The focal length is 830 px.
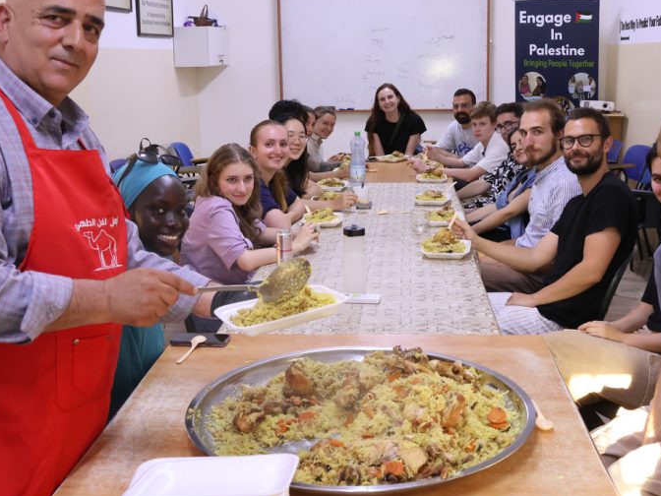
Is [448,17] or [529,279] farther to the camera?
[448,17]

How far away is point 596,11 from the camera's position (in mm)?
8564

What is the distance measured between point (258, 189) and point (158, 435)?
241 cm

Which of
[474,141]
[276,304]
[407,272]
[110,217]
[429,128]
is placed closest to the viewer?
[110,217]

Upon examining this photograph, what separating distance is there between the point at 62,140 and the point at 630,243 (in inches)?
95.4

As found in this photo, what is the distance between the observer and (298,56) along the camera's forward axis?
9.45 meters

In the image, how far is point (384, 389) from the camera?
172 cm

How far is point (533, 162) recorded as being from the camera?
439 cm

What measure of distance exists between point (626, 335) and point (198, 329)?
1697mm

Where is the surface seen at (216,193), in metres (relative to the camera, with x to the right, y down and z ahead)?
(-0.51, -0.25, 3.75)

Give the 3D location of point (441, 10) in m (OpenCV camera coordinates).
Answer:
(1.24, -2.66, 9.21)

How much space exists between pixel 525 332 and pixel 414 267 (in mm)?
546

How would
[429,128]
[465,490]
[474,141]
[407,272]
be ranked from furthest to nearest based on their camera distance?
1. [429,128]
2. [474,141]
3. [407,272]
4. [465,490]

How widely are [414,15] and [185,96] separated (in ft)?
8.87

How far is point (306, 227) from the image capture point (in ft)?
12.0

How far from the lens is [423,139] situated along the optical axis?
9498 mm

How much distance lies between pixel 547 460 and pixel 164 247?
1.86 meters

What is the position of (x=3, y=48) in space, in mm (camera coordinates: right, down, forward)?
(-660, -403, 1707)

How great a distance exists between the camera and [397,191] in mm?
5652

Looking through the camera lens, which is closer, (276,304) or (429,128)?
(276,304)

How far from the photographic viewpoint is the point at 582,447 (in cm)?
155

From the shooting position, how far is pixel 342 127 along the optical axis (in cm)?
967

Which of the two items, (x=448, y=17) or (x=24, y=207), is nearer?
(x=24, y=207)
